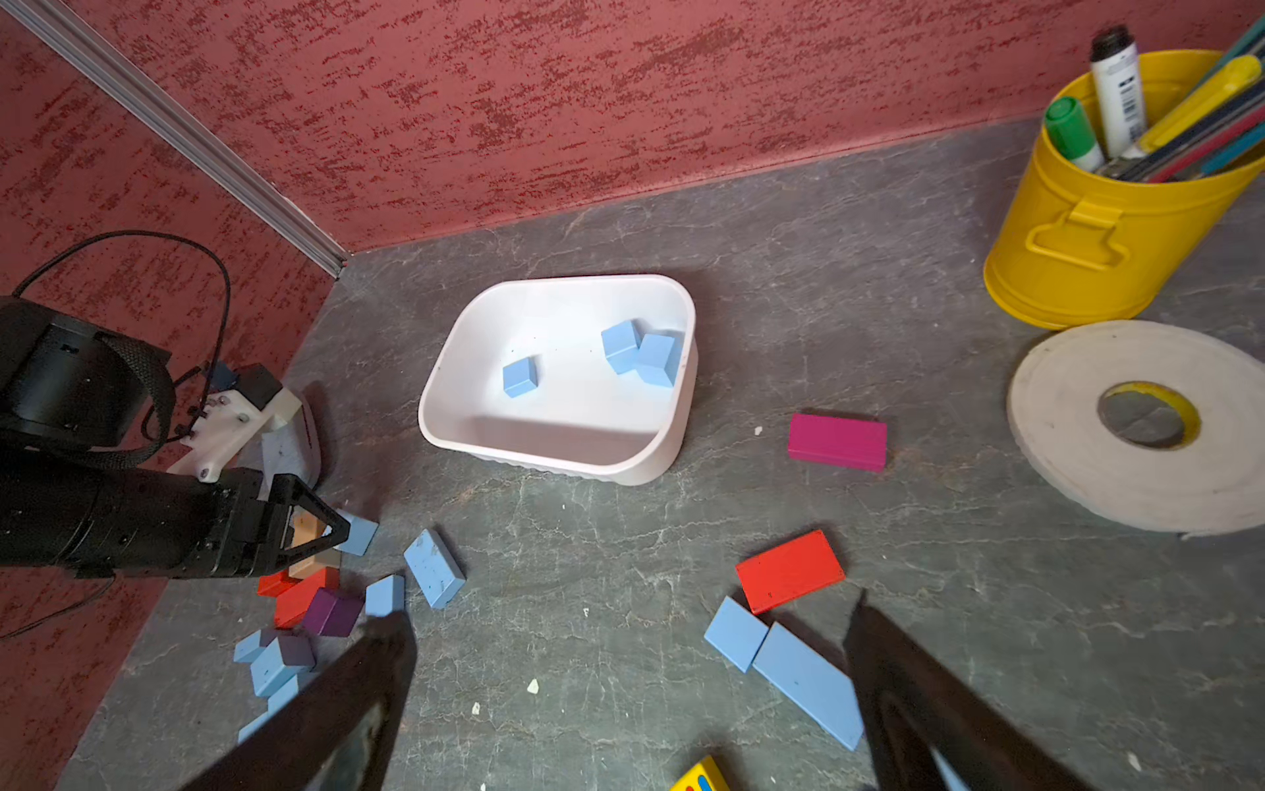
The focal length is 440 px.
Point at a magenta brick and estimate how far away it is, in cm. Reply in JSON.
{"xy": [837, 440], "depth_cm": 30.6}
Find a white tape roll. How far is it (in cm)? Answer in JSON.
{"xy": [1151, 425], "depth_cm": 26.0}
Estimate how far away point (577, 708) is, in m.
0.30
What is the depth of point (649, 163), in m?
0.52
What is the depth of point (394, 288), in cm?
63.9
